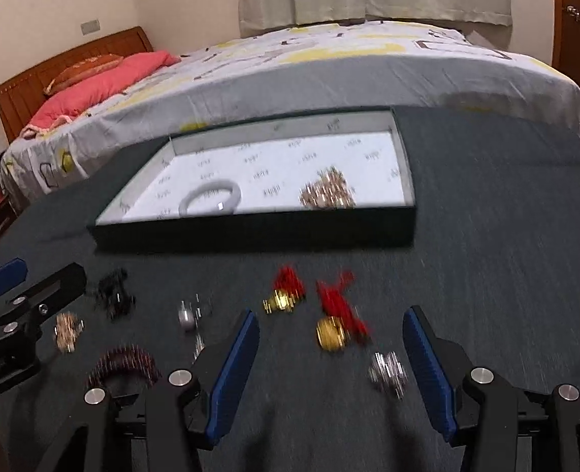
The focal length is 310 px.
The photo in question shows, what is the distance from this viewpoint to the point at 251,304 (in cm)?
21.2

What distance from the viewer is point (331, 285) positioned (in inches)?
8.24

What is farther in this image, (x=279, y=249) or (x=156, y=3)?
(x=156, y=3)

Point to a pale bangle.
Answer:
(211, 199)

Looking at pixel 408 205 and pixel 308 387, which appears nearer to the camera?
pixel 308 387

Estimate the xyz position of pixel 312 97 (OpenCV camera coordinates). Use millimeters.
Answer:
(37, -259, 542)

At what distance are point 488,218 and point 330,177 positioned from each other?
145 mm

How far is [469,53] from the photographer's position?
1.533 feet

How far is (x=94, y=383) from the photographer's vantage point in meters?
0.174

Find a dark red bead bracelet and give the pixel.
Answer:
(123, 363)

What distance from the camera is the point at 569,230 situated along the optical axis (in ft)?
0.612

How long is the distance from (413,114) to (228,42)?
5.740 feet

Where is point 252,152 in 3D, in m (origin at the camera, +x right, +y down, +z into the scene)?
(-0.051, -0.108, 0.395)

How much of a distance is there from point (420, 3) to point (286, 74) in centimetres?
144.2

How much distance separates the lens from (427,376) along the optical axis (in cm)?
8.0

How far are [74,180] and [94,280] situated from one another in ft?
2.593

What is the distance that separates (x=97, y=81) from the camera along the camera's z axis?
3.727ft

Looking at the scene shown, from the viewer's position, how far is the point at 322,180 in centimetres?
28.0
